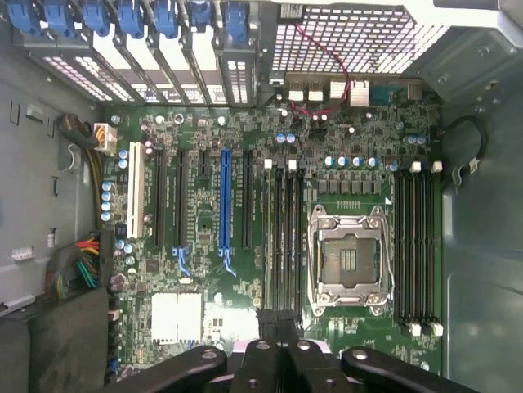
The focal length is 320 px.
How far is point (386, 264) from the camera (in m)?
0.30
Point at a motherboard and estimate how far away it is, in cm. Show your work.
Pixel: (242, 212)
Endpoints: (116, 237), (440, 234)
Apparent size = √((440 - 116)² + (237 - 234)²) = 324 px
Real size ≈ 30.5 cm
Distance = focal length × real size / apparent size = 320 × 30.5 / 324 = 30.1 cm
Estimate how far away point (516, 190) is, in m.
0.22
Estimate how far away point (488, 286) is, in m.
0.25
